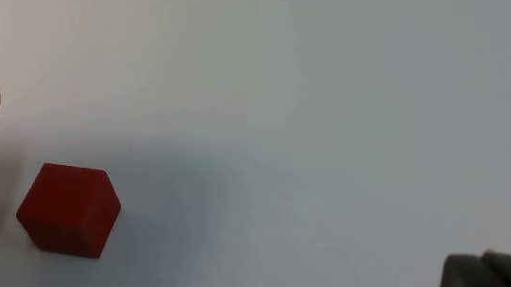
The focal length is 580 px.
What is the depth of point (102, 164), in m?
0.49
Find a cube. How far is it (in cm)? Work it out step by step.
Position in the image: (68, 209)
Endpoints: (21, 203), (117, 217)
Size in pixels = √((117 - 21)² + (217 - 203)²) = 97 px
Actual size ≈ 6.9 cm
Depth = focal length · actual size / size in pixels = 580 · 6.9 / 97 = 41.3 cm
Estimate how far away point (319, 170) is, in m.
0.46
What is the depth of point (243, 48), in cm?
57.1
